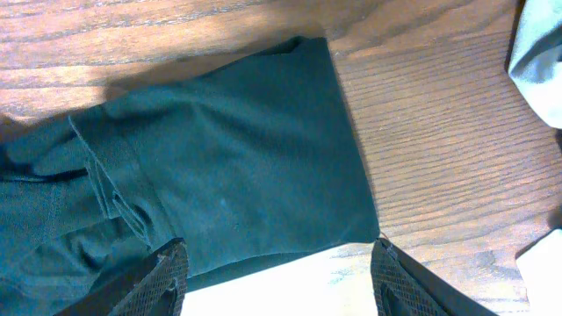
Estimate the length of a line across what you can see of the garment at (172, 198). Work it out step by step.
Actual span: about 17.1 cm
Edges: (143, 89), (196, 287)
Apparent span = sqrt((196 - 143)^2 + (287 - 89)^2) = 205 px
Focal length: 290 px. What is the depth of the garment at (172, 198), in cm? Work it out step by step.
Distance = focal length * actual span / apparent span = 290 * 17.1 / 205 = 24.2 cm
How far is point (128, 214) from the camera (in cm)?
22.3
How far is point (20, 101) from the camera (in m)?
0.21
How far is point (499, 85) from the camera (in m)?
0.22
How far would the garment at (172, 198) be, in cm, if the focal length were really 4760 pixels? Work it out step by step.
Distance = focal length * actual span / apparent span = 4760 * 17.1 / 205 = 397.1 cm
